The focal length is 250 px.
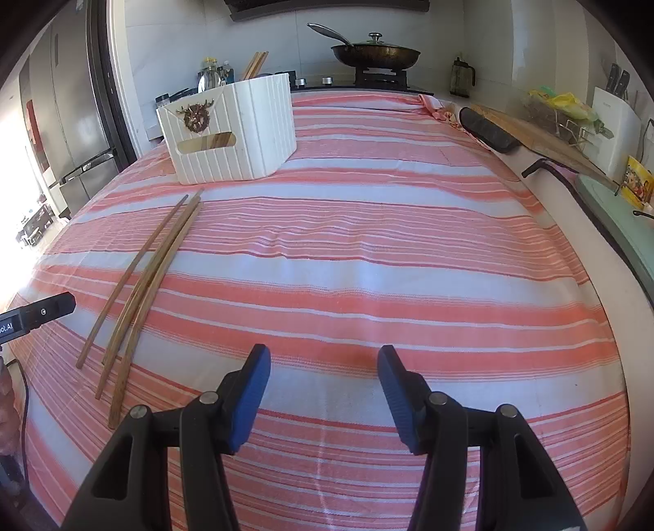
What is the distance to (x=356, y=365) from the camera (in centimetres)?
12.4

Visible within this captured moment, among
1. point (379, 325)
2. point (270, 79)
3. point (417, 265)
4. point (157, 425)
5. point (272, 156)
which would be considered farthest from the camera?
point (272, 156)

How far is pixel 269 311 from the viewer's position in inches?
5.92

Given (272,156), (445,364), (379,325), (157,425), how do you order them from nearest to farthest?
1. (157,425)
2. (445,364)
3. (379,325)
4. (272,156)

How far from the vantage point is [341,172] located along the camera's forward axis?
26.5cm

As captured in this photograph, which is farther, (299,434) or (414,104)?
(414,104)

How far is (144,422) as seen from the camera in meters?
0.056

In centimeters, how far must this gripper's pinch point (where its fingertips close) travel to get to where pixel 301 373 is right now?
1.7

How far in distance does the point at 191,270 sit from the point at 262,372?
0.387 feet

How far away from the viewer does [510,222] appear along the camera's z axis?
0.191 meters

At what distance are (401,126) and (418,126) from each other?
1.48 inches

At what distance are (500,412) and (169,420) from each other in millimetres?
113

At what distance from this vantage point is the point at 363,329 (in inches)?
5.44

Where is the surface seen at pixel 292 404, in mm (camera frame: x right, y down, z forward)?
(-15, 60, 112)

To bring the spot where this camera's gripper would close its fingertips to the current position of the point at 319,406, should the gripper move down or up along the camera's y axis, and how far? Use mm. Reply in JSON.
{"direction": "down", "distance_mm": 23}

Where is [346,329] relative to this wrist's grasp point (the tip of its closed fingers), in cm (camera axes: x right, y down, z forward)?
(1.2, -1.0, 1.0)

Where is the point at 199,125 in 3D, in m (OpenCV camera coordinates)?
(-0.142, -0.181, 0.222)

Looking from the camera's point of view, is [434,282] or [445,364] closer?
[445,364]

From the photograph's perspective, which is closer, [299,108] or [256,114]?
[256,114]

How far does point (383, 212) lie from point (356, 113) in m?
0.447

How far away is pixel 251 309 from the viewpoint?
15.2 cm

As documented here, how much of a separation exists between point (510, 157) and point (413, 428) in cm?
38.7

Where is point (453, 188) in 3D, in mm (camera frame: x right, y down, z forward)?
(143, -103, 234)

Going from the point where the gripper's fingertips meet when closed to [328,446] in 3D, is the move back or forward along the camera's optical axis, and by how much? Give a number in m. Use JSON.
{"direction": "back", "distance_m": 0.032}

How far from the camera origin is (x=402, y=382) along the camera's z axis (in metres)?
0.085

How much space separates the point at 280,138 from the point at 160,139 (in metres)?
0.789

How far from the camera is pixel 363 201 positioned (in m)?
0.224
